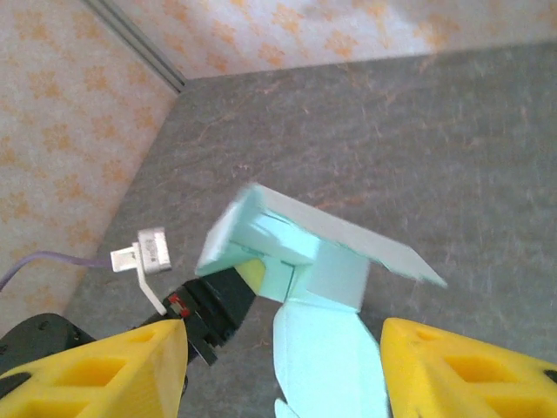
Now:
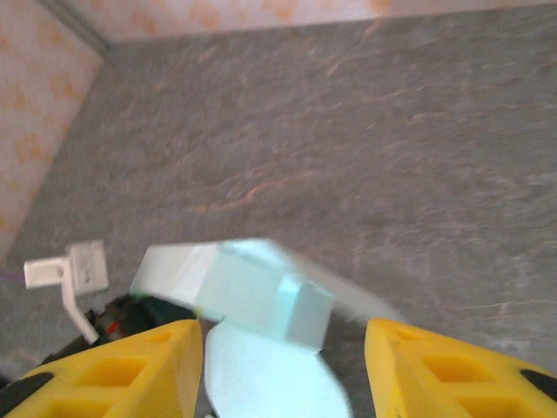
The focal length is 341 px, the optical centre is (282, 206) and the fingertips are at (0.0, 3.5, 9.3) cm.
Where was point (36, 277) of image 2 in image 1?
[120, 263]
